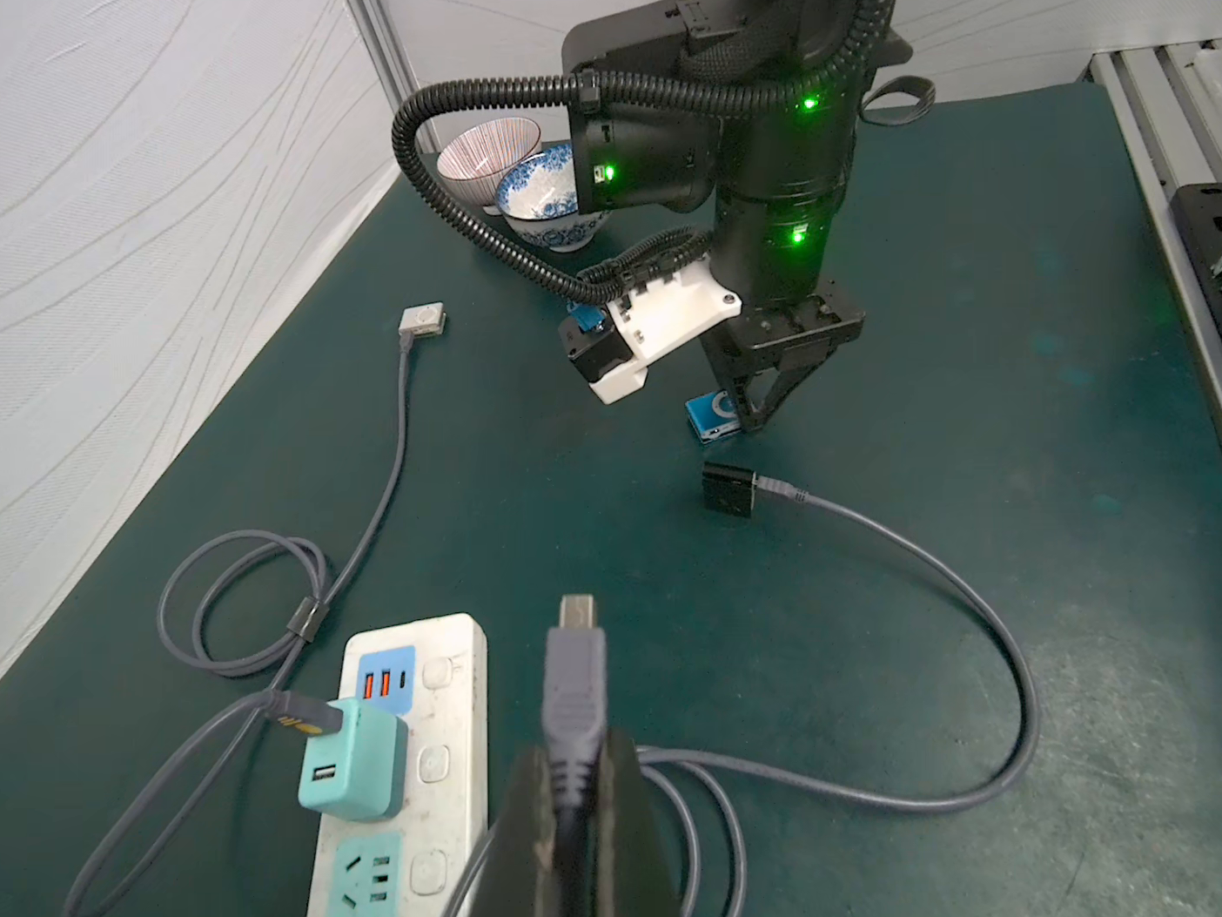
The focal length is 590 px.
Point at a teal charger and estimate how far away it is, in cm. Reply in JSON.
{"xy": [356, 759], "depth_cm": 25.1}
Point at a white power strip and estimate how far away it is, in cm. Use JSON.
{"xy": [413, 665], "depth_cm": 31.7}
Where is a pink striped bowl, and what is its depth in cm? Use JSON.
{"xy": [500, 143], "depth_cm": 64.0}
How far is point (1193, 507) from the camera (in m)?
0.29
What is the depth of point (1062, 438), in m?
0.33
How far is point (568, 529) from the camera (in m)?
0.38
